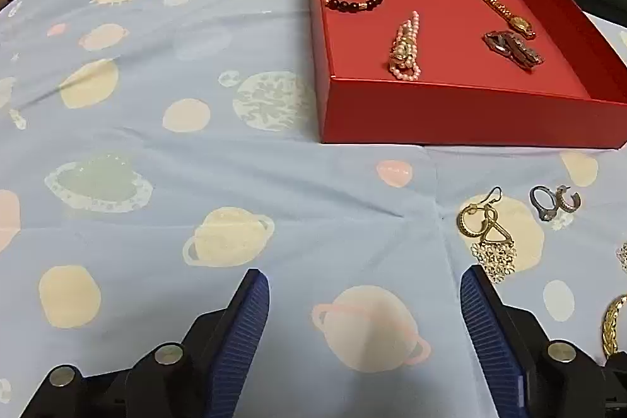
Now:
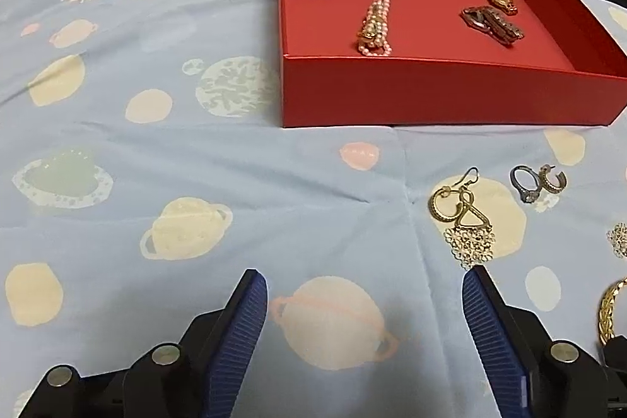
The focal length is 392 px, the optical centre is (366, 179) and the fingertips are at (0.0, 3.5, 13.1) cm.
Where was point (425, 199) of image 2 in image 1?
[453, 216]
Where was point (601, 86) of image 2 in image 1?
[613, 113]
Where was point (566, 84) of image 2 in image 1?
[581, 111]
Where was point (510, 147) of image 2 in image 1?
[530, 168]
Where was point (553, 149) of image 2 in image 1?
[569, 171]
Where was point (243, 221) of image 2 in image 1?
[284, 231]
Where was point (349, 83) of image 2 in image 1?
[385, 104]
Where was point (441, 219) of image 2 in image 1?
[468, 234]
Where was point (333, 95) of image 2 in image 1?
[372, 116]
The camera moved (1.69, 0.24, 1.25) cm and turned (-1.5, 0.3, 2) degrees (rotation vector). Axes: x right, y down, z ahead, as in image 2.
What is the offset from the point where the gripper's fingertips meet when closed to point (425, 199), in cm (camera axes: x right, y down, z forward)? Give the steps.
Match in image 1: (453, 216)
Lens distortion: small
With the camera's turn undone = (453, 216) rotated by (1.5, -0.3, -2) degrees = (452, 203)
Parallax in x = 452 − 425 = 27 px
Pixels from centre = 452 − 366 = 86 px
Depth = (focal length × move right − pixels from centre × move ahead) / parallax = (392 × 1.69 − 86 × 1.25) / 27 = (662.48 − 107.5) / 27 = 554.98 / 27 = 20.6 cm
Right of the camera = (x − centre x) × depth / focal length = (425 − 366) × 20.6 / 392 = 3.1 cm
Down from the camera = (y − centre y) × depth / focal length = (199 − 179) × 20.6 / 392 = 1.1 cm
Offset = (right, down, depth) − fingertips = (3.1, 1.1, 20.6) − (0.0, 3.5, 13.1) = (3.1, -2.4, 7.5) cm
Would closing now pinch that exact spot? no
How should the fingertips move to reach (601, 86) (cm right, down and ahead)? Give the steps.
Match in image 1: (613, 113)
Lens distortion: too large to triangulate
Depth ≈ 21.5 cm
Right of the camera ≈ 15.2 cm
Down from the camera ≈ -6.0 cm
Offset = (right, down, depth) − fingertips = (15.2, -6.0, 21.5) − (0.0, 3.5, 13.1) = (15.2, -9.5, 8.4) cm
Would closing now pinch that exact spot? no
